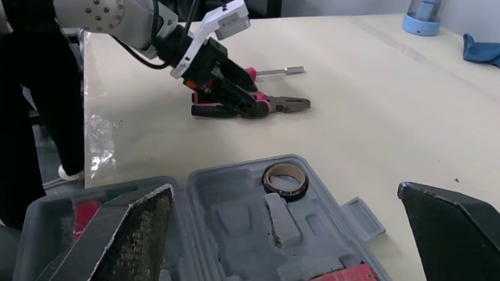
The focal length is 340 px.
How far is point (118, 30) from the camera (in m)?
0.358
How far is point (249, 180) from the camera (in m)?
0.328
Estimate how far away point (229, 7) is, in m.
0.367
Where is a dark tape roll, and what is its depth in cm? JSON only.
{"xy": [285, 169], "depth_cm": 33.6}
